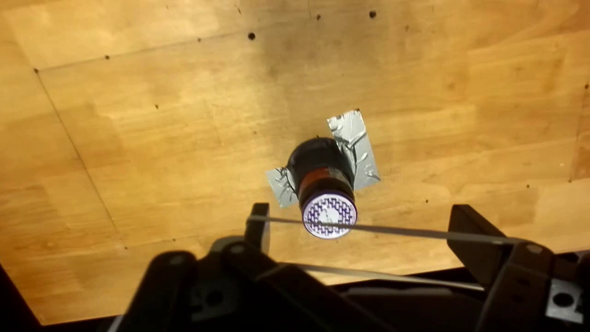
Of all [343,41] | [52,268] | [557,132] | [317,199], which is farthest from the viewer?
[52,268]

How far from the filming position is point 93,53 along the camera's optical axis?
1.489ft

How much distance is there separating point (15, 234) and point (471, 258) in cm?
71.6

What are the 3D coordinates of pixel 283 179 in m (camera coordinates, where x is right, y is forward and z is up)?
(-0.019, 0.536, -0.018)

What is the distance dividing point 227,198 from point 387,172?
0.260m

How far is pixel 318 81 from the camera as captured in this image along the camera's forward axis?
47.1 cm

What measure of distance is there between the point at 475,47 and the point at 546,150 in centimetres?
20.2

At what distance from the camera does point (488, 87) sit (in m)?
0.475

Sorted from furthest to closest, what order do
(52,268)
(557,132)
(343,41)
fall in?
(52,268) → (557,132) → (343,41)

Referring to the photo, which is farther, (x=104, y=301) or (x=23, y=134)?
(x=104, y=301)

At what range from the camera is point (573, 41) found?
1.473 ft

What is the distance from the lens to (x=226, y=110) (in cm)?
49.0

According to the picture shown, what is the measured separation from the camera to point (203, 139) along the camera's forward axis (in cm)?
50.8

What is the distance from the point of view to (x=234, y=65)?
0.462m

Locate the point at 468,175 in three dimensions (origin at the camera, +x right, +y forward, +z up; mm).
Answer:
(271, 532, -12)

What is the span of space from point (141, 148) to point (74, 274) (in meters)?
0.304

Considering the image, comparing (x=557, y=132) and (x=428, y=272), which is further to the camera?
(x=428, y=272)

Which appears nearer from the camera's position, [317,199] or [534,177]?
[317,199]

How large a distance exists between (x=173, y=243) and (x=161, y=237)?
0.078ft

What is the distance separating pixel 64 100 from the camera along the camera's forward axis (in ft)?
1.580

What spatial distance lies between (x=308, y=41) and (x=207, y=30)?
0.437 ft

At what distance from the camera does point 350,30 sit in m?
0.442

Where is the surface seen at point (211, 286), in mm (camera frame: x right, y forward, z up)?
(-26, 106, -37)
